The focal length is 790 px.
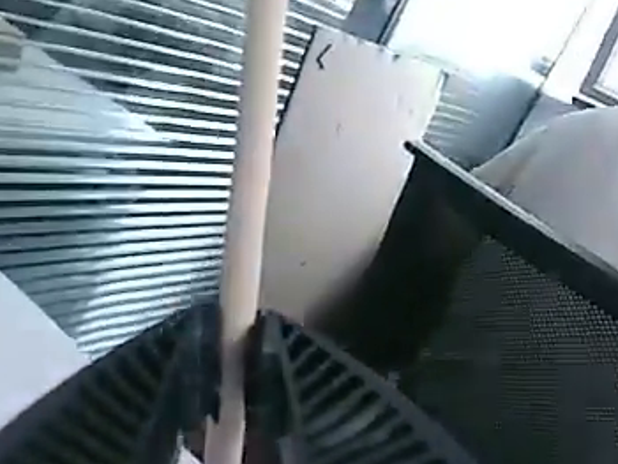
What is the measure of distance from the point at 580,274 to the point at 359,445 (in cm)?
61.9

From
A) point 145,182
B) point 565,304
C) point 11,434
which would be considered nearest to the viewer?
point 11,434

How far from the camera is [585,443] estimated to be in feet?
2.29

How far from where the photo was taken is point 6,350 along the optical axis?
0.52 metres

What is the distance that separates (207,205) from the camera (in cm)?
121.8

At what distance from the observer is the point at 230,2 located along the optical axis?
3.454 feet

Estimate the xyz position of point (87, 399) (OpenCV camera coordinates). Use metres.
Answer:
(-0.029, 0.022, 0.104)

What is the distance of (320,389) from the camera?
11.0 cm

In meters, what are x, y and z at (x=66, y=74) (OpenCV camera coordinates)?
(-0.281, -0.182, 0.902)

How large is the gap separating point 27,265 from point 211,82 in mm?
351

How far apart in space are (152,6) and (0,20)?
20.6 centimetres

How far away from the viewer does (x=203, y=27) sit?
103.7 cm

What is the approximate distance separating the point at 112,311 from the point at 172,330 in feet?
3.47

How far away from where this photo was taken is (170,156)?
110.2cm

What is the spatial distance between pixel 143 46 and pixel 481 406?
0.58 m

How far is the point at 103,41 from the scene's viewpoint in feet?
3.03

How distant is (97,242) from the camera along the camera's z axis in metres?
1.06

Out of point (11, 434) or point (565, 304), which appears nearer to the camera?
point (11, 434)

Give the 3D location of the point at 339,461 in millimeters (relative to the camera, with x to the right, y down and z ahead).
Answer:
(4, 28, 98)

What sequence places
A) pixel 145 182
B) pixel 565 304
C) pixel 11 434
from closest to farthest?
1. pixel 11 434
2. pixel 565 304
3. pixel 145 182

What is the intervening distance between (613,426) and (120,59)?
66.6cm
